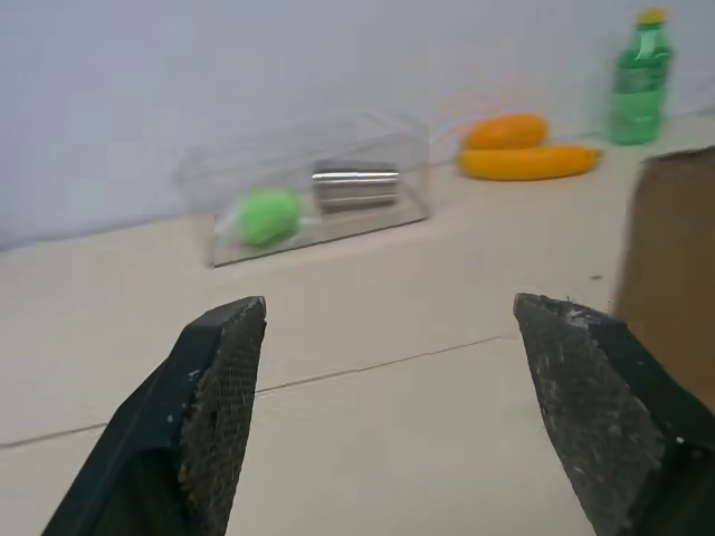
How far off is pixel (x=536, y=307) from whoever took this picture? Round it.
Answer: Approximately 9 cm.
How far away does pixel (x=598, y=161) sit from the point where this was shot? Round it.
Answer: Depth: 56 cm.
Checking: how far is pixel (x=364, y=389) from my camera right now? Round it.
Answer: Around 26 cm.
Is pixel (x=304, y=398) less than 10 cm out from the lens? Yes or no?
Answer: no
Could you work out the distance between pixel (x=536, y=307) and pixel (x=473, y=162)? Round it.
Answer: Approximately 50 cm.
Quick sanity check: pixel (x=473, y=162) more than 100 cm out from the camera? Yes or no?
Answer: no
